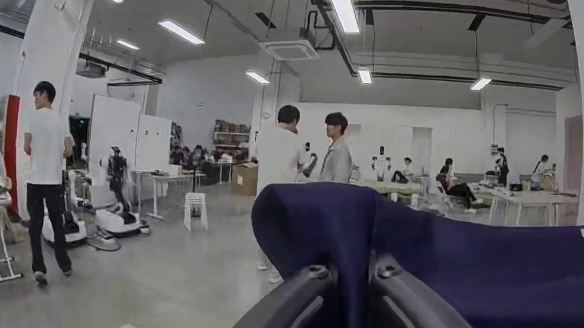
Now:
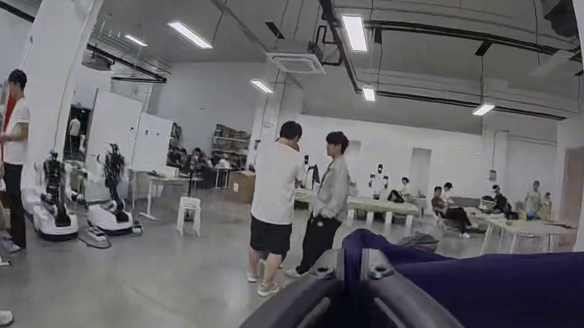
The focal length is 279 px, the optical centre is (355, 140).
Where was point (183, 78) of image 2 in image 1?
[179, 76]
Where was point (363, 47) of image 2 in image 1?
[355, 28]
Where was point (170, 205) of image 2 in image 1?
[176, 203]
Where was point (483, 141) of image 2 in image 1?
[483, 116]
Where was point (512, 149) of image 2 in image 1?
[512, 122]
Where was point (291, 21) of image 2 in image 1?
[281, 10]
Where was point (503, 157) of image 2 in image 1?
[504, 131]
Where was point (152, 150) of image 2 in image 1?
[154, 150]
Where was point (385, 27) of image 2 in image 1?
[376, 7]
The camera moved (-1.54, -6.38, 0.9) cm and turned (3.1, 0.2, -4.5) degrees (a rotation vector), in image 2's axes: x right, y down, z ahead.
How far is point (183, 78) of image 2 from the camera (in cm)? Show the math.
Match in image 1: (179, 76)
Lens distortion: too large to triangulate
Depth by eye ≈ 973.6 cm
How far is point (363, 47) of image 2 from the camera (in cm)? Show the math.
Match in image 1: (355, 28)
Lens distortion: small
Corrected for the turn = (355, 28) rotated by (-3.1, -0.2, 4.5) degrees = (362, 45)
Disparity in y = 45 - 47 = -2 px, too small to triangulate
Depth by eye ≈ 471.4 cm
